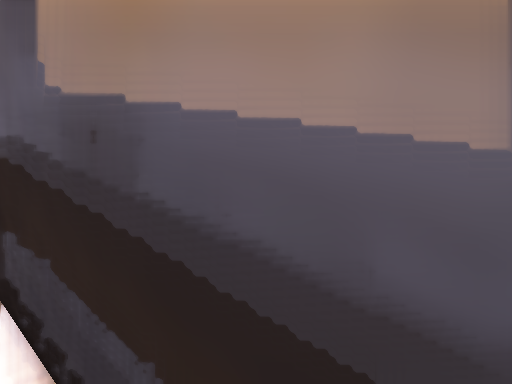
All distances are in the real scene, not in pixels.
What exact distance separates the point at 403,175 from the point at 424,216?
0.012m

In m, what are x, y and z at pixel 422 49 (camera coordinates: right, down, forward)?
(0.039, -0.033, 0.102)

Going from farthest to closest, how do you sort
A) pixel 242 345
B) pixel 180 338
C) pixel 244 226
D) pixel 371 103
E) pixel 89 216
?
1. pixel 89 216
2. pixel 180 338
3. pixel 242 345
4. pixel 244 226
5. pixel 371 103

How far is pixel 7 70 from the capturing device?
1.179 feet

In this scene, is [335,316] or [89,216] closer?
[335,316]

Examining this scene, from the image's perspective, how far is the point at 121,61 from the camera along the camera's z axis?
0.211 metres

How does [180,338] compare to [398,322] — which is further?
[180,338]

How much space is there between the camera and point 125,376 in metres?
0.315

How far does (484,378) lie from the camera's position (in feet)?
0.358

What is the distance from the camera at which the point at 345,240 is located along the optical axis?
0.434 feet

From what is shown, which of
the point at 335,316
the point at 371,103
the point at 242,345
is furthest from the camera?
the point at 242,345

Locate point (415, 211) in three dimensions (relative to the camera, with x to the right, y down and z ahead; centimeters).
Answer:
(4.1, 0.5, 11.3)

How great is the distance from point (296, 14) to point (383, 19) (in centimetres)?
2.9

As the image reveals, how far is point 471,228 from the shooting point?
10.3 cm

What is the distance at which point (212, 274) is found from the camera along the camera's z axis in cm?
19.4

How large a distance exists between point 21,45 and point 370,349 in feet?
1.042

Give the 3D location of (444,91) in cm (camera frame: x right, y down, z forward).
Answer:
(4.3, -2.3, 10.0)

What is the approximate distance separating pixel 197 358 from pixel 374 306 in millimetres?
126

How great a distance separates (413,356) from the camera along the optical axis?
0.124 m

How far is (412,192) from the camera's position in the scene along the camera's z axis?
0.367ft

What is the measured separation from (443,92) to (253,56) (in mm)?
65

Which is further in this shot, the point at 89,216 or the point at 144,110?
the point at 89,216

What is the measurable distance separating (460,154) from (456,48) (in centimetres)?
2.4
